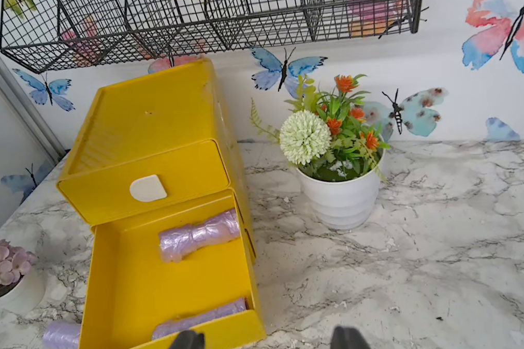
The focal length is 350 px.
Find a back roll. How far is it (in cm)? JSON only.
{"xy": [199, 235], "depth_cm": 43.8}
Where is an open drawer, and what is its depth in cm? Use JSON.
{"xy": [134, 276], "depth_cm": 45.1}
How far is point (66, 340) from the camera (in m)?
0.473
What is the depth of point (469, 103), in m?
0.561
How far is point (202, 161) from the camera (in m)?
0.399
